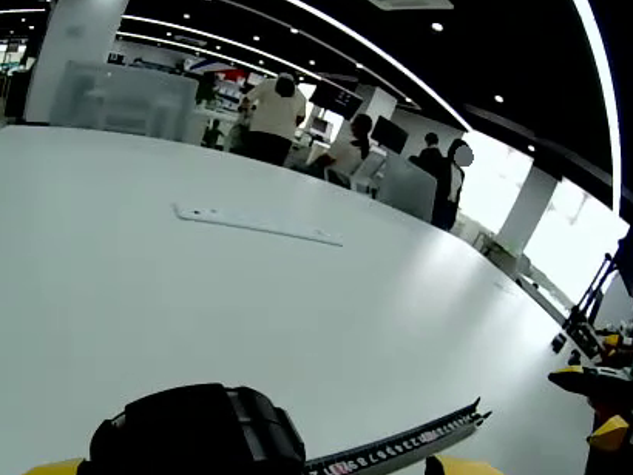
> Is the distance from the camera to the black case located at 195,460 greater than the distance to the surface at 212,104? Yes or no?
no
> The surface at 504,457 or the surface at 457,395: which one is farther away from the camera?
The surface at 457,395, I'd say.
> Depth reading at the surface at 138,320?
Its depth is about 21.8 cm.
> Is the surface at 477,198 farther from the camera than the surface at 358,324, or is it the other way around?
The surface at 477,198, by depth.
> How far is it from the surface at 138,320 over to the black case located at 195,460?
Looks like 17.4 cm.
> Is distance camera to the surface at 284,387 smaller than 46 cm? Yes or no?
yes
